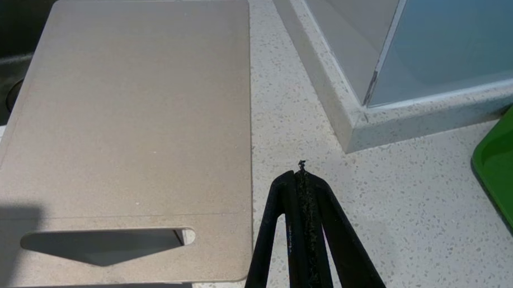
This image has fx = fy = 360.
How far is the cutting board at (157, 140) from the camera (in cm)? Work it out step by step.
Real span ≈ 25.6 cm
Endpoints: (0, 144), (250, 139)
Apparent span = √((250 - 0)² + (144 - 139)²) = 250 px
Depth = focal length · real span / apparent span = 360 · 25.6 / 250 = 36.9 cm
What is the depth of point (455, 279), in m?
0.30
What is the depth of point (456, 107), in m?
0.34
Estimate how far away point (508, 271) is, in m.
0.30
